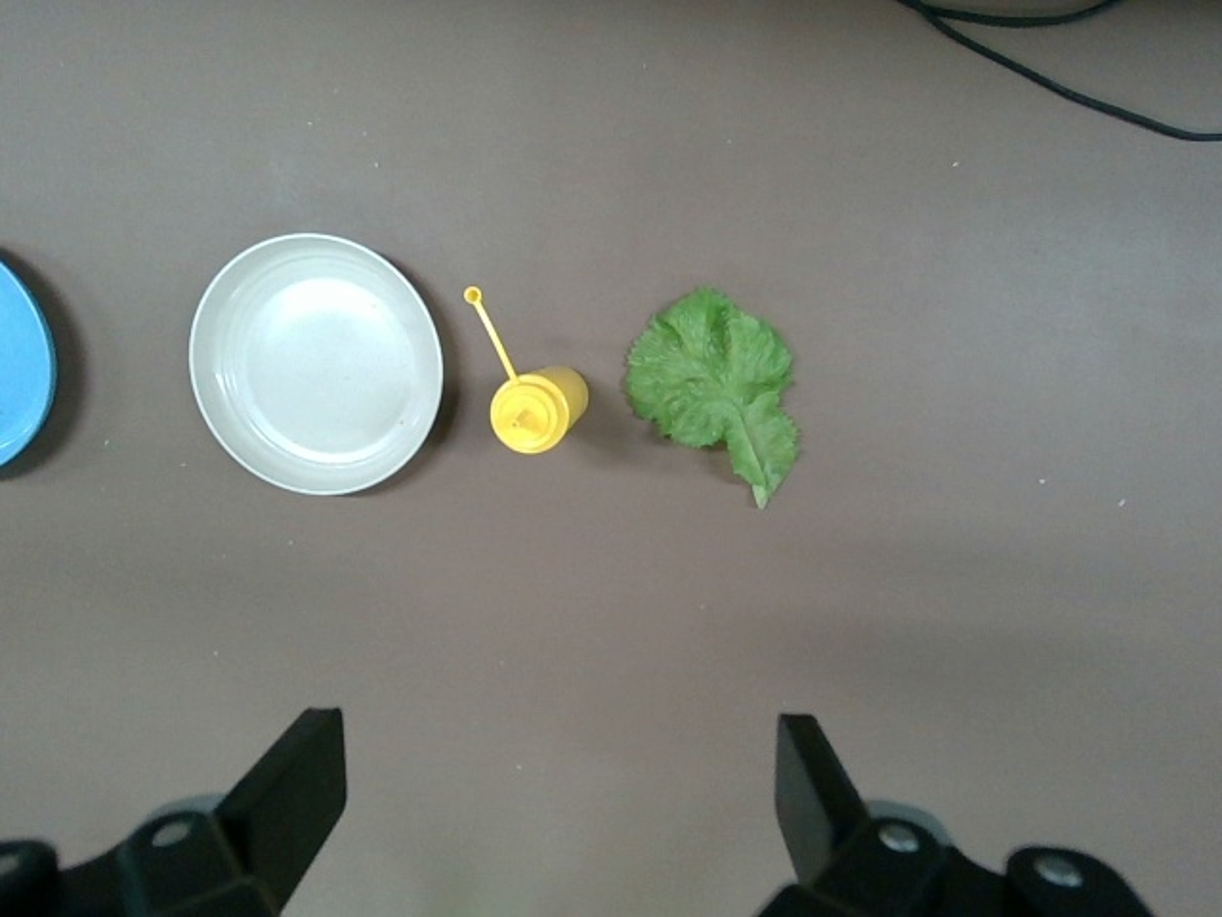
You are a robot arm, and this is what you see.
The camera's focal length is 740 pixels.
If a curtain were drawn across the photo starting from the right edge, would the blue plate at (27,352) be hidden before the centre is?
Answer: no
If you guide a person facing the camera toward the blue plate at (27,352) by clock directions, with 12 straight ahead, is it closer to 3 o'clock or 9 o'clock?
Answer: 3 o'clock
